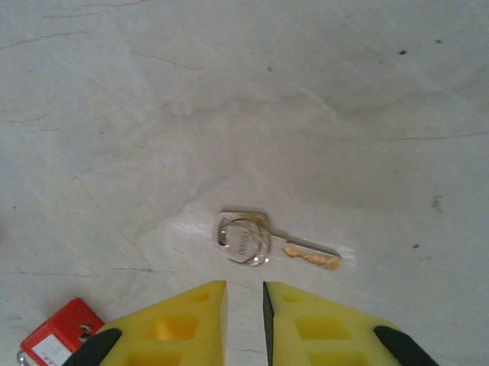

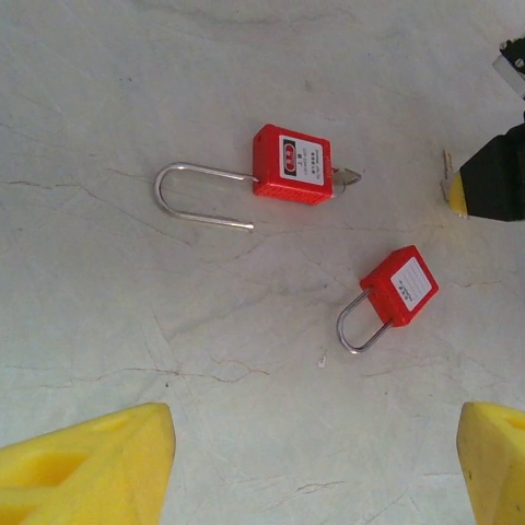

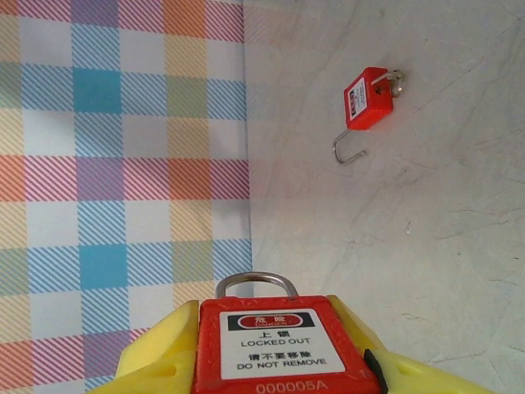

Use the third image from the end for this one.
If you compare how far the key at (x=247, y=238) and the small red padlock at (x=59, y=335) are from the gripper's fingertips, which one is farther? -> the small red padlock
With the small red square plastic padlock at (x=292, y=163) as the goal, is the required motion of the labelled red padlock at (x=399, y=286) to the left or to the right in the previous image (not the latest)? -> left
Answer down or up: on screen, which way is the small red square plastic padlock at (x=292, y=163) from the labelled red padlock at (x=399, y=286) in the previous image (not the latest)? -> up
